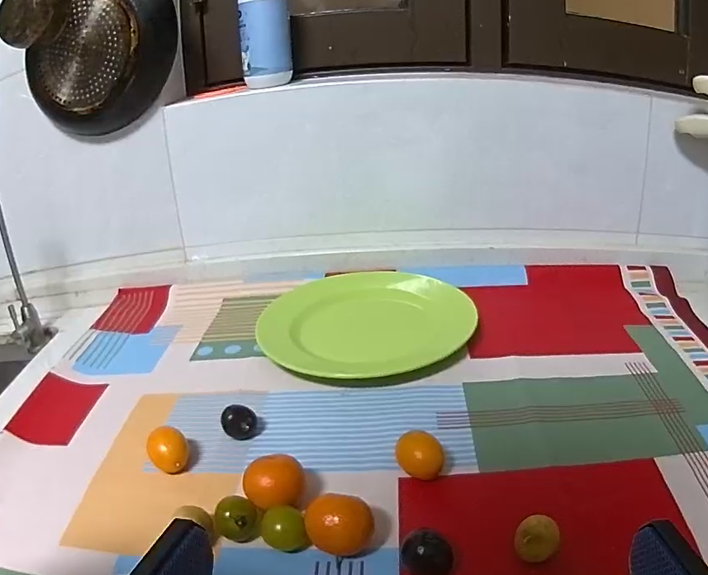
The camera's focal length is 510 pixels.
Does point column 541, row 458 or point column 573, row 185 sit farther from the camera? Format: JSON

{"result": "point column 573, row 185"}

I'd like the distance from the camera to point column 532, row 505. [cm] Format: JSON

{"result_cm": 28.5}

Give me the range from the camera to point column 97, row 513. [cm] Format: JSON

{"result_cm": 30.8}

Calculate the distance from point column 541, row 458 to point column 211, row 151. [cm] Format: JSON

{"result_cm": 49.6}

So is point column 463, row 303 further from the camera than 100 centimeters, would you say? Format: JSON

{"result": false}

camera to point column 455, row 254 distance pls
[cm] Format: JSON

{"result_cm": 60.5}

